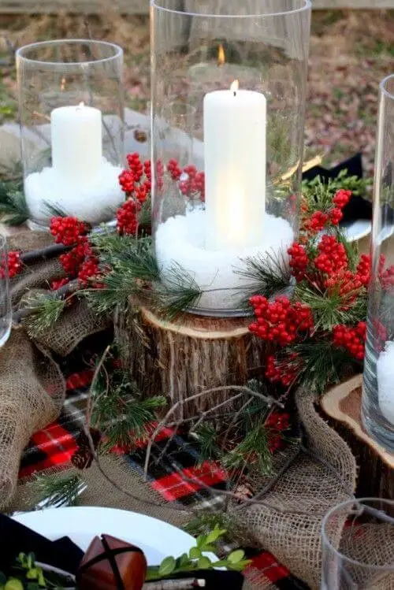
The breadth of the white pillar candle at pixel <234, 168> is about 0.2 feet.
The longest visible dimension of the tall glass cylinder vase at pixel <72, 128> is 0.8 feet.
To fit around the tall glass cylinder vase at pixel <72, 128>, the fingers should spread 0.5 feet.
The longest side of the white pillar candle at pixel <234, 168> is approximately 0.6 feet.
In terms of distance to the camera, between the tall glass cylinder vase at pixel <72, 128> and the tree stump slice at pixel <187, 356> the larger belongs to the tall glass cylinder vase.
